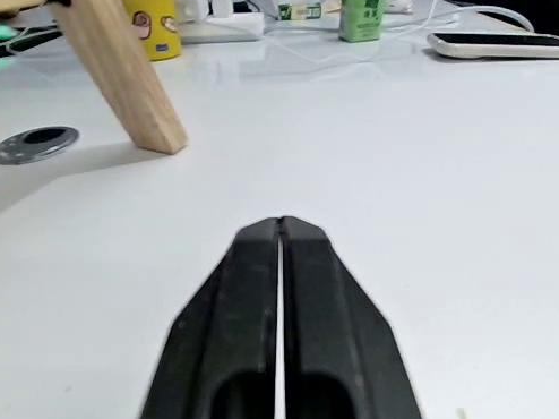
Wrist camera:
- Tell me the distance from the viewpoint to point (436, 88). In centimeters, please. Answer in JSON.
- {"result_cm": 33.3}
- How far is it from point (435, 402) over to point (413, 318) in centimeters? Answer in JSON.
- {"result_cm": 3.0}
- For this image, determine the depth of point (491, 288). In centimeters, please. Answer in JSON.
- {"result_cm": 13.8}
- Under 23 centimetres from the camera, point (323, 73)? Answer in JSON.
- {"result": false}
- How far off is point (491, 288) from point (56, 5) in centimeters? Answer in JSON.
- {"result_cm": 24.4}
